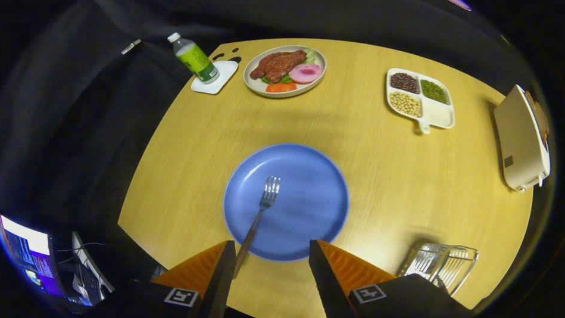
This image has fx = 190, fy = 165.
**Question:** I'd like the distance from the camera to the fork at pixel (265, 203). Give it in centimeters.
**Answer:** approx. 31.4 cm

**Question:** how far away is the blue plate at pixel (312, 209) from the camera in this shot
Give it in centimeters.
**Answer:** approx. 29.4 cm

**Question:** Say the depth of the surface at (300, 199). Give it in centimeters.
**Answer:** approx. 30.6 cm

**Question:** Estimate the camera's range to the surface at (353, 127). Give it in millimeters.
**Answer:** approx. 342 mm

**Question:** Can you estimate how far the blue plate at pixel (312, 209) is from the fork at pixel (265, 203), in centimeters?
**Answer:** approx. 7.9 cm

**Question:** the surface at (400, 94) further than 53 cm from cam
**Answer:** nope

